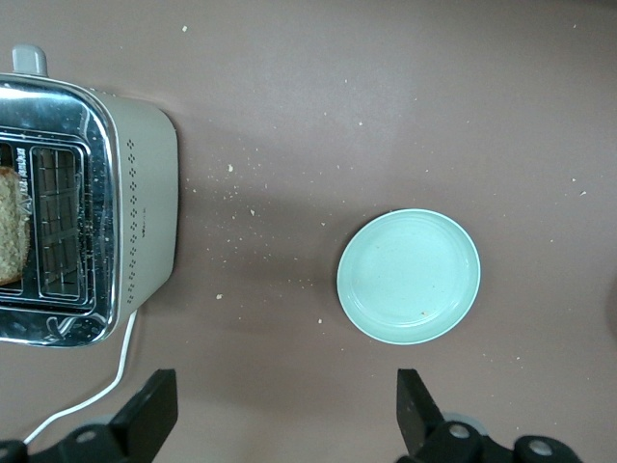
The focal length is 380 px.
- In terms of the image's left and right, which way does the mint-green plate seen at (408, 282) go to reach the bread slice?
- Left
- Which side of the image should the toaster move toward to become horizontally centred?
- Right
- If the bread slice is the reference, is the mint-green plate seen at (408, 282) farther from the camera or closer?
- Farther
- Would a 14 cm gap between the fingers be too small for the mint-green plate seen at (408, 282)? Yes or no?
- Yes
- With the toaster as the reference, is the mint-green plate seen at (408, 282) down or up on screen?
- Down
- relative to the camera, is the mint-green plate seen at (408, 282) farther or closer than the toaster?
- Farther
